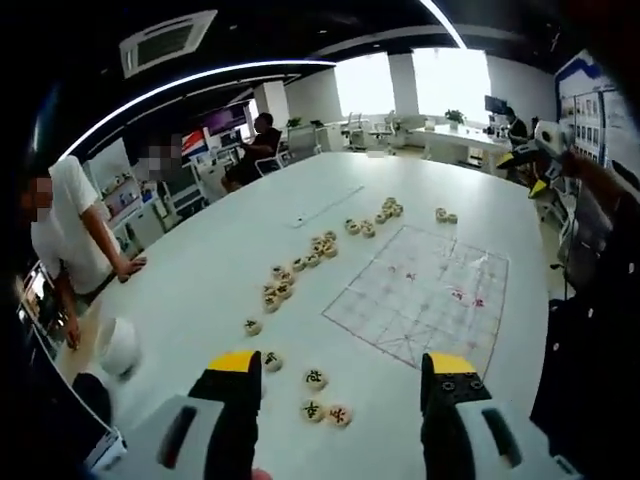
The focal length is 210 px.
Checking: how far is the thin paper chessboard at pixel column 426, row 295 from my camera right now?
300 mm.

depth check: point column 429, row 209 beyond the long pale strip at pixel column 327, row 205? Answer yes or no.
No.

camera to the white table at pixel column 220, row 260 distance pls
460 mm.

In three-dimensional space, how far apart are the white table at pixel column 220, row 260 and the long pale strip at pixel column 327, row 205?
326 mm.

Can you tell how far point column 315, row 287 is from the camera?
350 mm.

how far away is point column 295, row 94 from the camera in this shot
4808 mm.

need distance point column 456, row 200 to the thin paper chessboard at pixel column 426, row 295
376 mm.

quick check: point column 367, row 157 or point column 456, row 200 closer to cam?
Point column 456, row 200.

